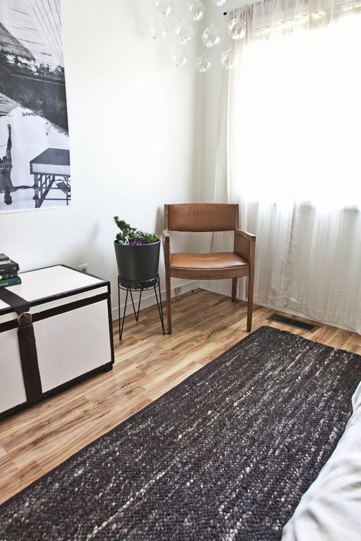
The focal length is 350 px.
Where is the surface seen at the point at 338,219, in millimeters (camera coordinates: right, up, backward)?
(1121, 363, -2433)

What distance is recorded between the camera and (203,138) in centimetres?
312

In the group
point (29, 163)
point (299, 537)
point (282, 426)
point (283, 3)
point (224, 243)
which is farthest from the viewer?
point (224, 243)

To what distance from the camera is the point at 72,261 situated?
93.4 inches

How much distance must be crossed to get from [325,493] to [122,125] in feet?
7.88

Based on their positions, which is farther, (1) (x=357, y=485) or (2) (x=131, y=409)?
(2) (x=131, y=409)

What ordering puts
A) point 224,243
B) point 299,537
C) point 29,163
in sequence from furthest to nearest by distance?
1. point 224,243
2. point 29,163
3. point 299,537

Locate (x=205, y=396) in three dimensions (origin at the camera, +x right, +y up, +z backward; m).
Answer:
(0.13, -0.65, -1.84)

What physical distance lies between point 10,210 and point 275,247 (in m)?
1.92

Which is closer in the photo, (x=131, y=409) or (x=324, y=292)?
(x=131, y=409)

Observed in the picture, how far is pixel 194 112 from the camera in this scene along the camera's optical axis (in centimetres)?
299

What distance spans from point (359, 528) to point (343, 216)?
2.19m

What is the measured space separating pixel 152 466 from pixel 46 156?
175 centimetres

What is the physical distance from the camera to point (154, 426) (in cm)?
165

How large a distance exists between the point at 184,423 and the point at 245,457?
0.31 m

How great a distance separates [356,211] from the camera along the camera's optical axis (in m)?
2.35

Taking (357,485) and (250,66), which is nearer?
(357,485)

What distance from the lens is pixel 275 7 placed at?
94.2 inches

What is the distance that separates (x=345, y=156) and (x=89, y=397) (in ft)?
7.18

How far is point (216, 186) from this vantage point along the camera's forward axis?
3069 millimetres

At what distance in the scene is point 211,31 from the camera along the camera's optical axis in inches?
83.7

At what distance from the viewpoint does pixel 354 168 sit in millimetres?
2281

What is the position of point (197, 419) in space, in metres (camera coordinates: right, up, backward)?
(0.08, -0.70, -1.69)
